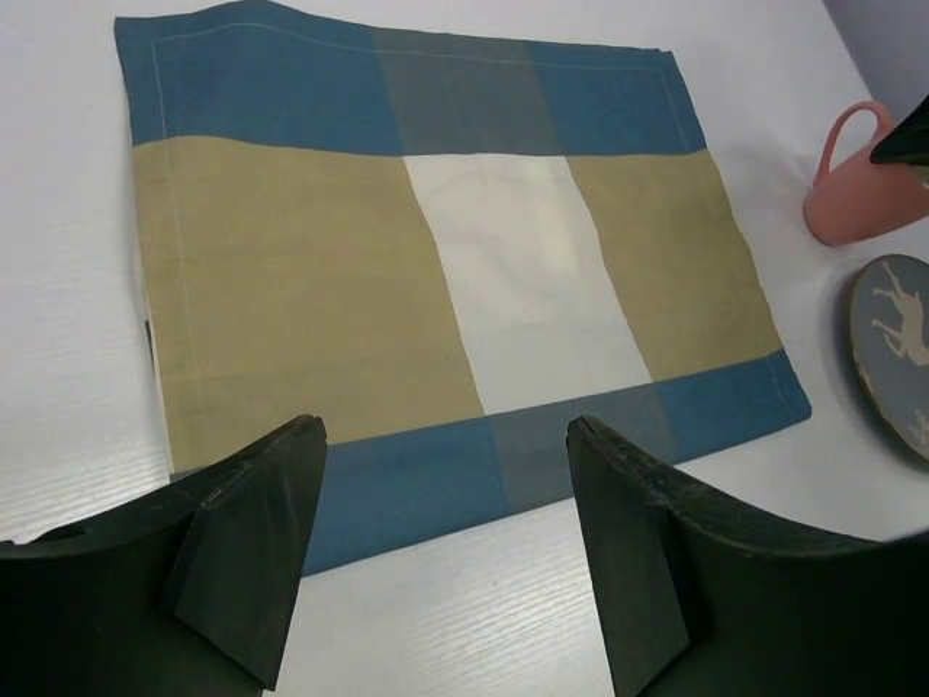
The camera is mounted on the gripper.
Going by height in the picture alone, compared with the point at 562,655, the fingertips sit higher.
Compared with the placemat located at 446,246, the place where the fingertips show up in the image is lower.
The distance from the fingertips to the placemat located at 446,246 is 26.0 cm.
